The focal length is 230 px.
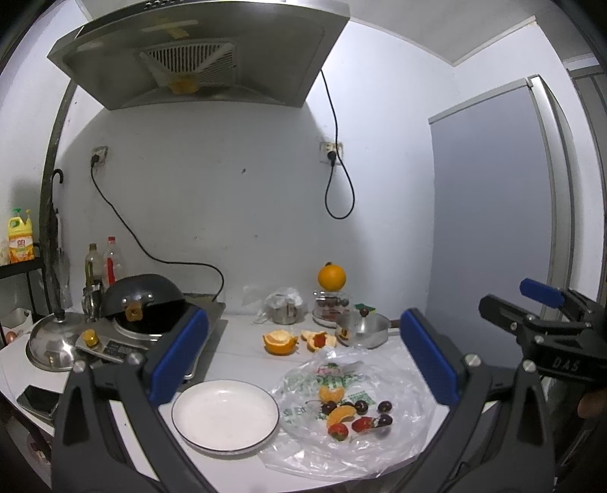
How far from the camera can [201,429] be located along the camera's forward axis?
0.265 meters

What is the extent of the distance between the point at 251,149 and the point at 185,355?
2.774 ft

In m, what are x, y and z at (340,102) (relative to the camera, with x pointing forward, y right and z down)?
(0.869, 0.168, -0.622)

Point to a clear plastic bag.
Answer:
(379, 436)

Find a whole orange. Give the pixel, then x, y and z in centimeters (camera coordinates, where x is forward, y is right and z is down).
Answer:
(331, 278), at (74.8, 9.6, 10.9)

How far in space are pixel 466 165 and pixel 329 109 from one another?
593 millimetres

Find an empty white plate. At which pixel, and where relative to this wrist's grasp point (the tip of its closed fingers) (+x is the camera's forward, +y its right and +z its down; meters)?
(225, 415), offset (0.182, -0.135, 0.267)

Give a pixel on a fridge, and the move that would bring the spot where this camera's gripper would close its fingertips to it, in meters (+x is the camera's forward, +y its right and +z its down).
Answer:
[492,209], offset (0.374, 0.559, -0.140)

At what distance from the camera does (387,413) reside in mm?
333

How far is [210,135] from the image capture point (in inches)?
30.33

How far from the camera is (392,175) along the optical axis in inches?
37.08

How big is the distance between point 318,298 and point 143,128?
0.974m

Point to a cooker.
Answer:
[143, 302]

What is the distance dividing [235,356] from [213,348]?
7.3 centimetres

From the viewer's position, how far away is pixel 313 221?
0.879 meters

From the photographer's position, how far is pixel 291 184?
851mm

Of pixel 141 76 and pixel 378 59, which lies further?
pixel 378 59

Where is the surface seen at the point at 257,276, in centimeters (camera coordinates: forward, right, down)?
(84.7, -16.5, 11.5)

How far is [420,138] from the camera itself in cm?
96.8

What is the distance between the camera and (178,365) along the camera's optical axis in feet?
0.246

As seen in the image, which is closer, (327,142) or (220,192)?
(220,192)

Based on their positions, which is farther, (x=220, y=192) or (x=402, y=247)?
(x=402, y=247)
